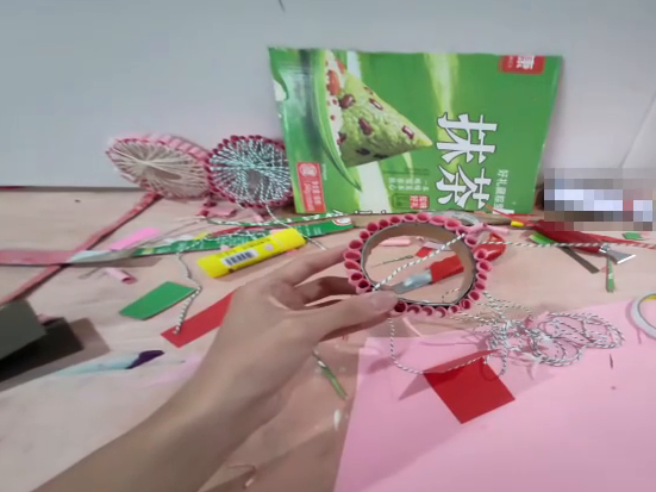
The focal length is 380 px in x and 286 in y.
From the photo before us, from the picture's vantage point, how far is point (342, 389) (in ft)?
1.035

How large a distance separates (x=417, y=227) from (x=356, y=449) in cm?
22.1

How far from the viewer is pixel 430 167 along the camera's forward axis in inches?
20.19

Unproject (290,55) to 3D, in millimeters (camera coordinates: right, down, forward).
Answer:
(-28, -270, 501)

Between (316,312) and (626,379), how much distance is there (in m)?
0.272

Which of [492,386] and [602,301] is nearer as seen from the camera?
[492,386]

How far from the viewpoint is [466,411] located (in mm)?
263

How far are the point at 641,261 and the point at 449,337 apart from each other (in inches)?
11.09

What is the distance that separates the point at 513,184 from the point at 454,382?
0.362 meters

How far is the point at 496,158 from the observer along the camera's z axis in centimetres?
47.8

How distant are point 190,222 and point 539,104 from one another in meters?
0.492

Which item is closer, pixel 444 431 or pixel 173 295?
pixel 444 431

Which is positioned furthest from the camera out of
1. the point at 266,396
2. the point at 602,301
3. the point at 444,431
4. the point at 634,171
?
the point at 634,171

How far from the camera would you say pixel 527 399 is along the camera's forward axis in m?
0.256

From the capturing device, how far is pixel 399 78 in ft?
1.579

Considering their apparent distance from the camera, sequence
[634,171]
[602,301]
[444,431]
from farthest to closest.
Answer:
[634,171]
[602,301]
[444,431]

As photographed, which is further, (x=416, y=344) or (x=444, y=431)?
(x=416, y=344)

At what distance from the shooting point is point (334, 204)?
56.9 centimetres

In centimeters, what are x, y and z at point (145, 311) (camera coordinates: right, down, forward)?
(-17.6, 9.3, 46.9)

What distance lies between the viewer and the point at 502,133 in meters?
0.462

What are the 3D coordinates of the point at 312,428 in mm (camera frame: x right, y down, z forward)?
(-15, 187, 292)

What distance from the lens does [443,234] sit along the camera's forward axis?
10.55 inches

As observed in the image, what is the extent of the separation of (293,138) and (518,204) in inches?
11.93
